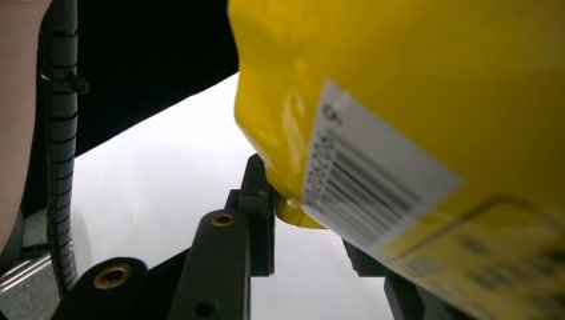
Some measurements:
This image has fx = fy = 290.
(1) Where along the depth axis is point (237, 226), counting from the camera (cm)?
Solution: 7.1 cm
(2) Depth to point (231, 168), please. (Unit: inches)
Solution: 11.5 in
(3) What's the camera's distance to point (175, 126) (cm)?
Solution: 35.9 cm
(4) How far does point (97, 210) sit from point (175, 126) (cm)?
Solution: 12.7 cm
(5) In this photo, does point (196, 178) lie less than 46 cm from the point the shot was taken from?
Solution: yes
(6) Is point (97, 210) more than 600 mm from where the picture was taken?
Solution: no
